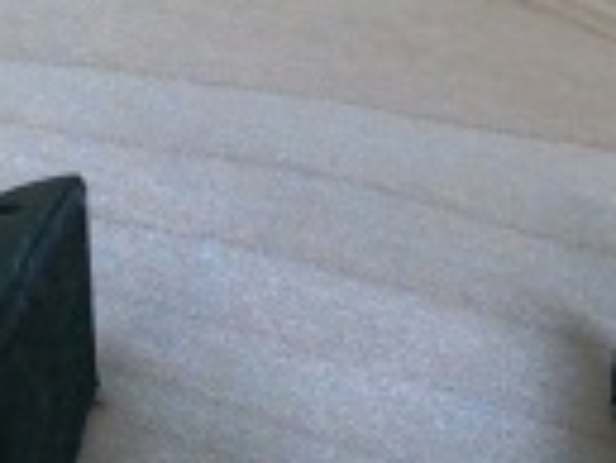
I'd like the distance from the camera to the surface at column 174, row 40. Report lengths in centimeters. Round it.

13cm

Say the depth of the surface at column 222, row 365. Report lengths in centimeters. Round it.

11cm

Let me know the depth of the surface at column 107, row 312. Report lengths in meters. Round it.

0.11m

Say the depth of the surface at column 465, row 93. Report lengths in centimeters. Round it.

13cm

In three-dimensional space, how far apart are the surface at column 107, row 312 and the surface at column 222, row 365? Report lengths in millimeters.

14mm

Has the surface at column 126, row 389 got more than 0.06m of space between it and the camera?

Yes

